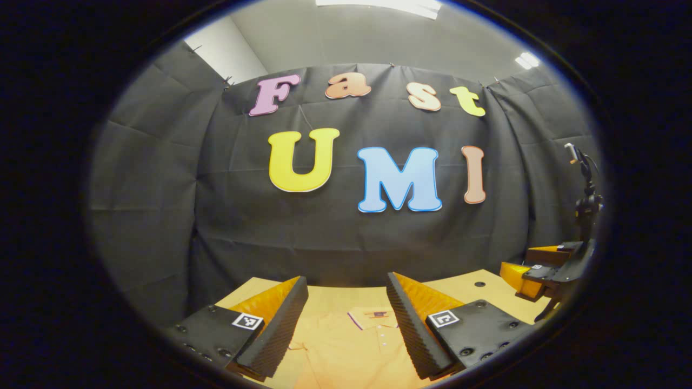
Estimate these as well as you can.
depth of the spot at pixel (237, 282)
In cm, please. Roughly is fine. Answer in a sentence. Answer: Relative to the camera, the spot at pixel (237, 282) sits at a depth of 74 cm.
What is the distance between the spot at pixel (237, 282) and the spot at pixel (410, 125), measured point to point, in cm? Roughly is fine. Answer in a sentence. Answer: The estimated distance from the spot at pixel (410, 125) to the spot at pixel (237, 282) is 141 cm.
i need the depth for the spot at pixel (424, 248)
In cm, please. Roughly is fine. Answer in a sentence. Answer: The z-distance from the camera to the spot at pixel (424, 248) is 73 cm.
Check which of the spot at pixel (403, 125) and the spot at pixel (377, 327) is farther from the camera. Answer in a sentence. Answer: Of the two, the spot at pixel (403, 125) and the spot at pixel (377, 327), the farther is the spot at pixel (403, 125).
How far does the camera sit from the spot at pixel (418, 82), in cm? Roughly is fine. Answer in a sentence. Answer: In this image, the depth of the spot at pixel (418, 82) is roughly 88 cm.
